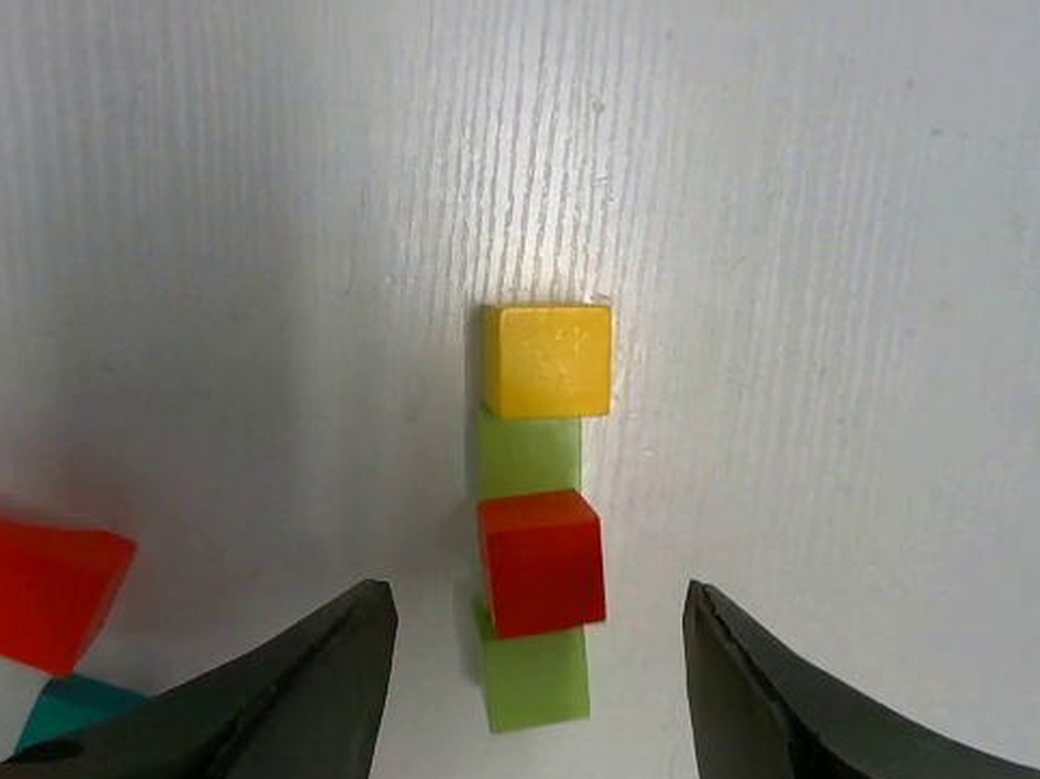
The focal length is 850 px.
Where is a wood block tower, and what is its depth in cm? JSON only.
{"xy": [541, 558], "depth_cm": 18.2}
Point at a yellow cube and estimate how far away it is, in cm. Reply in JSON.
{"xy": [547, 362], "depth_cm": 18.4}
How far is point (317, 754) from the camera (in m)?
0.108
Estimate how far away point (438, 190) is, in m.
0.192
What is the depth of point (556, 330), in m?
0.183
